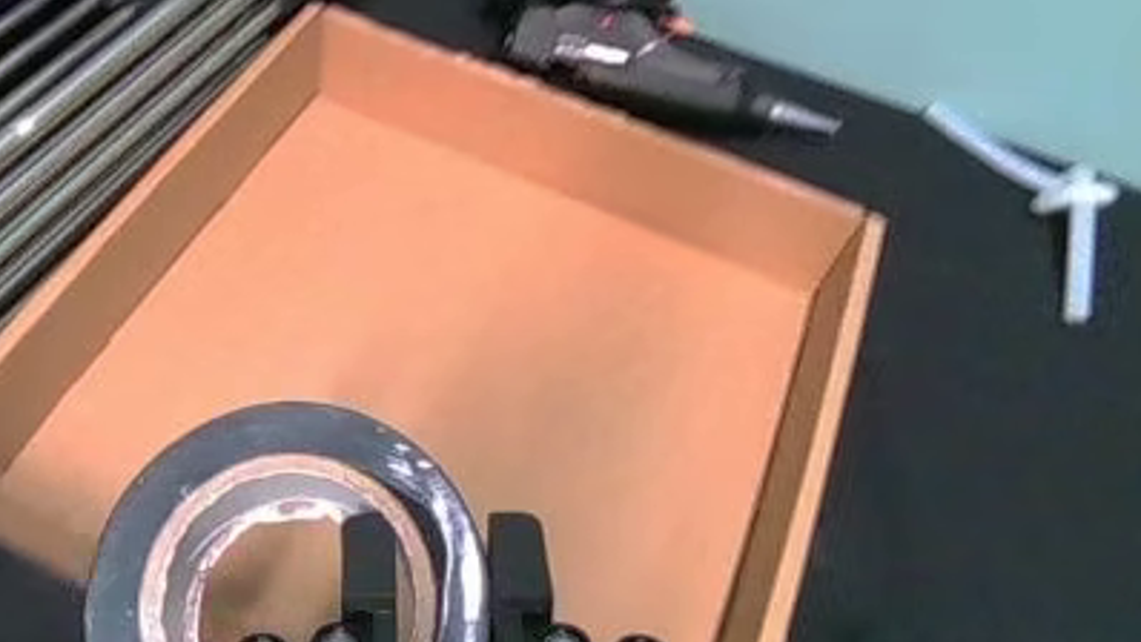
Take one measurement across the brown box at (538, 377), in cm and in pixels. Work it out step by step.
Physical span ~ 20.6 cm
Edges: (70, 260), (829, 450)
Apparent span = sqrt((829 - 70)**2 + (450 - 260)**2) = 782 px
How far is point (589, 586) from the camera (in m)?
0.298
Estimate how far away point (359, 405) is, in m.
0.330
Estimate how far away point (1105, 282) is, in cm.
39.2
